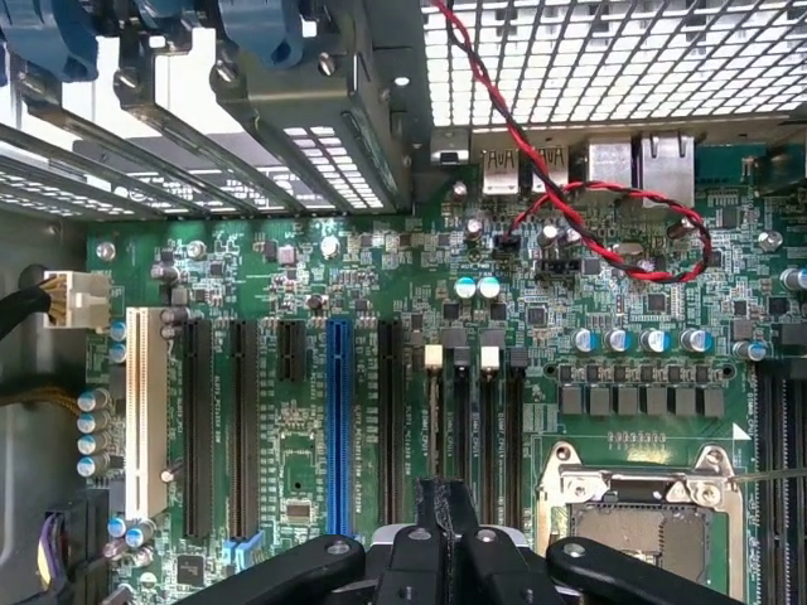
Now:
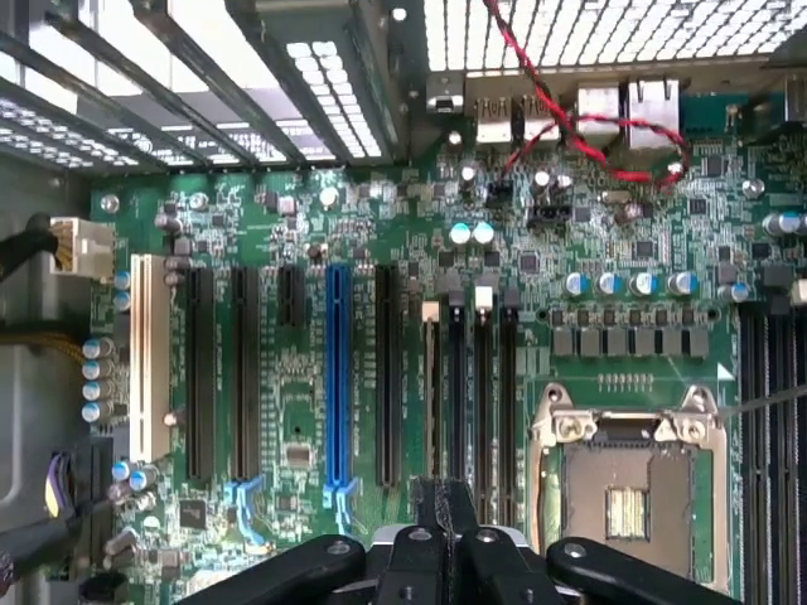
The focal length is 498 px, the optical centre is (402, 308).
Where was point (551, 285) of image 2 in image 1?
[559, 340]
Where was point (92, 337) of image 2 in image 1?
[88, 388]
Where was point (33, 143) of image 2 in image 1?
[24, 199]
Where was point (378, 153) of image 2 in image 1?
[380, 205]
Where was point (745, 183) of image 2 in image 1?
[762, 235]
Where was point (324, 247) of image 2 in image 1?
[325, 298]
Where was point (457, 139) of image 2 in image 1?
[462, 189]
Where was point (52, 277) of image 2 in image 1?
[46, 331]
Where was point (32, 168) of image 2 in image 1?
[25, 219]
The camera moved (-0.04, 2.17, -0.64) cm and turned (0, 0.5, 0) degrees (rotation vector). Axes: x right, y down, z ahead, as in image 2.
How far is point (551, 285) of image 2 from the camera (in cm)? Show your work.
In image 1: (559, 340)
Lens distortion: small
Without the rotation = (559, 340) rotated by (0, -0.5, 0) degrees = (554, 340)
Parallax in y = 340 − 285 = 55 px
Pixels from centre = 340 − 308 = 32 px
Depth = (focal length × move down − pixels from centre × move ahead) ÷ parallax = (498 × 2.17 − 32 × (-0.64)) ÷ 55 = (1080.66 − (-20.48)) ÷ 55 = 1101.14 ÷ 55 = 20.0 cm
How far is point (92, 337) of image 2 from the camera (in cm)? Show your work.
In image 1: (88, 388)
Lens distortion: small
Without the rotation = (88, 388) rotated by (0, -0.5, 0) degrees = (82, 388)
Parallax in y = 388 − 337 = 51 px
Pixels from centre = 388 − 308 = 80 px
Depth = (focal length × move down − pixels from centre × move ahead) ÷ parallax = (498 × 2.17 − 80 × (-0.64)) ÷ 51 = (1080.66 − (-51.2)) ÷ 51 = 1131.86 ÷ 51 = 22.2 cm
